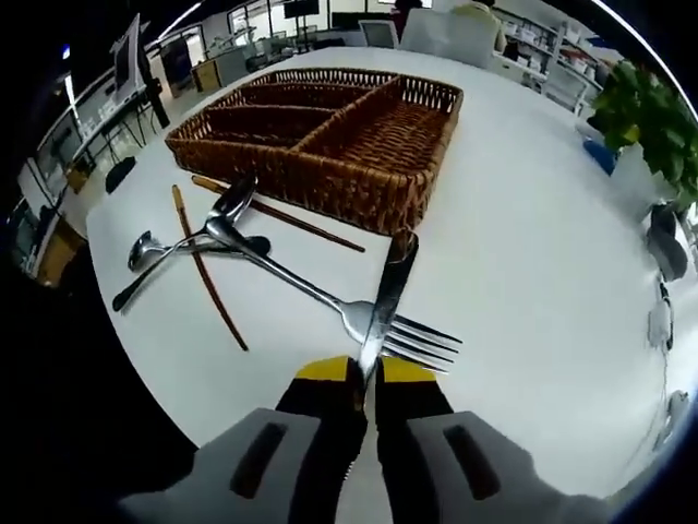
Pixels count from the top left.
Between the point at (369, 432) and the point at (232, 251), the one that lies farther from the camera is the point at (232, 251).
Between the point at (344, 274) and the point at (344, 163), the one that lies farther from the camera is the point at (344, 274).
Between the point at (444, 373) and the point at (459, 310), the one that lies farther from the camera is the point at (459, 310).
In this image, the depth of the point at (448, 304) is roughly 6 inches.
The straight-line distance between the point at (459, 310) and the point at (344, 163) is 5 inches.
A string stretched from the point at (444, 373) to the point at (369, 432) would measure 2 inches.
